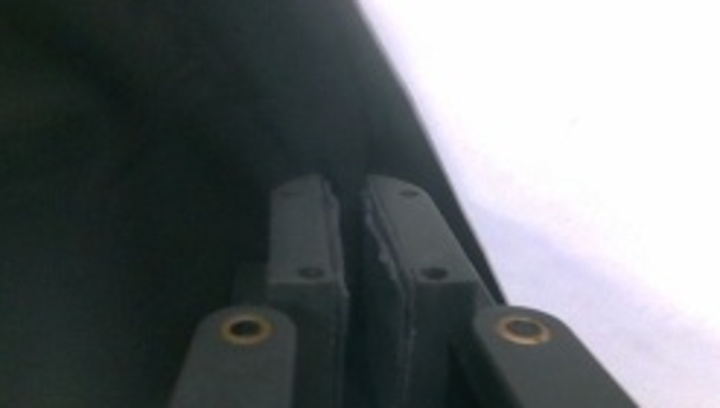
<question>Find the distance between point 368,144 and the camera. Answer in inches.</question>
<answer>4.7 inches</answer>
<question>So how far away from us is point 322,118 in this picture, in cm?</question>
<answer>12.3 centimeters</answer>
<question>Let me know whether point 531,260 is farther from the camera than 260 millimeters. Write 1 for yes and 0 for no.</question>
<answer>0</answer>
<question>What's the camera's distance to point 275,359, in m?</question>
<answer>0.064 meters</answer>
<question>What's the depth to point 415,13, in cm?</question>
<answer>15.1 centimeters</answer>
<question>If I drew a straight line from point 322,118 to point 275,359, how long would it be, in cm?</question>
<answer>6.8 centimeters</answer>
